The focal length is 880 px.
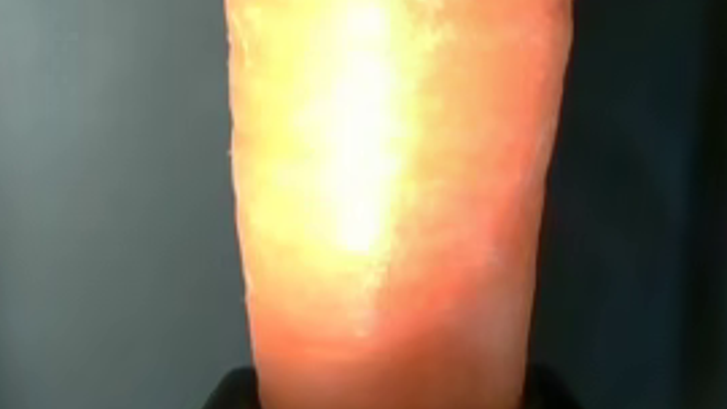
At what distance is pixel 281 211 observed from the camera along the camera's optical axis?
79mm

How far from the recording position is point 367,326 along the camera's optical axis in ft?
0.26

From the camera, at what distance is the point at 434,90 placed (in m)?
0.07

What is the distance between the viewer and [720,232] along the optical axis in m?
0.15

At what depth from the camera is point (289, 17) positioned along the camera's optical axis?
7.2 centimetres

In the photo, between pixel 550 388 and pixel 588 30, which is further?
pixel 588 30

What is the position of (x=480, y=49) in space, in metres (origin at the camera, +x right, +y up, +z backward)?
(0.010, 0.013, -0.071)

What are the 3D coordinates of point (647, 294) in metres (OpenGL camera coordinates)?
(0.048, -0.015, -0.149)

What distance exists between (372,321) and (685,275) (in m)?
0.09

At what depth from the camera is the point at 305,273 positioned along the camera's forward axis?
0.260 ft

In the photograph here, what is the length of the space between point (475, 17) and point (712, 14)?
3.26 inches

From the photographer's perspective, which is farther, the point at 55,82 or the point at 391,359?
the point at 55,82

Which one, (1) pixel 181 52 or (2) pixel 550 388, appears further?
(1) pixel 181 52

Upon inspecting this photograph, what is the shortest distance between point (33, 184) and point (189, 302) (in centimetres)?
3.0

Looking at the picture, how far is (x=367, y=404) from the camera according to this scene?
8.1 centimetres

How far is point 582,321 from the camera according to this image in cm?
14.9

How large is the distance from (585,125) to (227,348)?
2.67 inches

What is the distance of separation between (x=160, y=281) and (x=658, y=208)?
0.08 m

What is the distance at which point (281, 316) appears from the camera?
3.24 inches

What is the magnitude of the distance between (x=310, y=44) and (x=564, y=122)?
77 mm

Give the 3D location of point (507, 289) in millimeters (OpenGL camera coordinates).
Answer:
(13, -8, -81)
